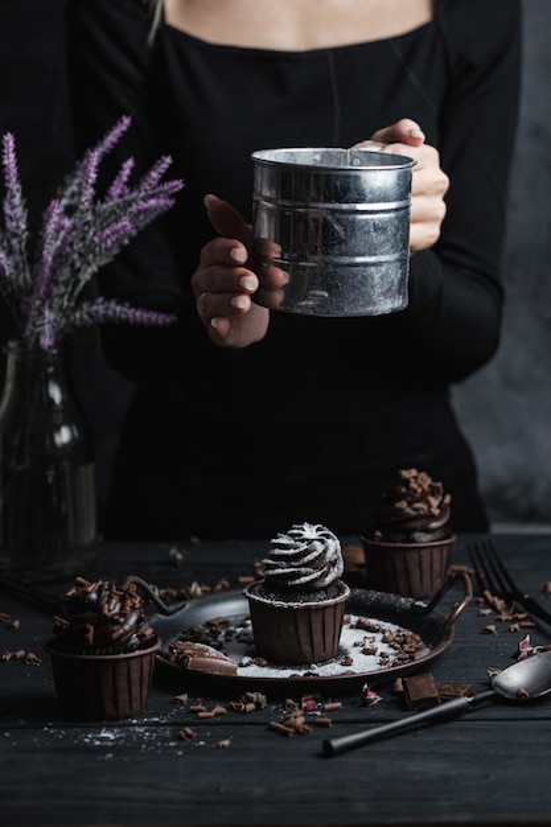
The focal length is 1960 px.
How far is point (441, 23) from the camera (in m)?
1.690
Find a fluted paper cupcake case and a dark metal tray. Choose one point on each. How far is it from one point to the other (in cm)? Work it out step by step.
Fluted paper cupcake case: at (103, 682), depth: about 119.9 cm
Dark metal tray: at (307, 675), depth: about 124.4 cm
Offset across the image: about 12.5 cm
Depth offset = 124.4 - 119.9 = 4.5 cm
Total distance = sqrt(offset across the image^2 + depth offset^2) = sqrt(12.5^2 + 4.5^2) = 13.3 cm
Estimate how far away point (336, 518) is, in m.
1.724
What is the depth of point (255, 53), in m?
1.682
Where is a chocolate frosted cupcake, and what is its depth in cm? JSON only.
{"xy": [300, 597], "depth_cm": 129.2}
